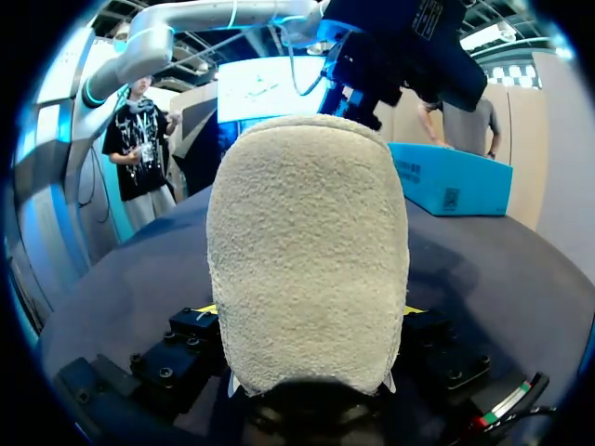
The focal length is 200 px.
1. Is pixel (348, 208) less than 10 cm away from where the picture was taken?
Yes
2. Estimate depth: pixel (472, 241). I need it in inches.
Approximately 9.5 in
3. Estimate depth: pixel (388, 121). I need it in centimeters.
Approximately 168.5 cm
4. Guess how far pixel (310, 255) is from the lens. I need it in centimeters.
Approximately 5.2 cm
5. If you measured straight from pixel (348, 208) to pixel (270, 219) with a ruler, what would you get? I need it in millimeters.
Approximately 22 mm
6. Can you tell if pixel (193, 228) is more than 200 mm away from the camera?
Yes
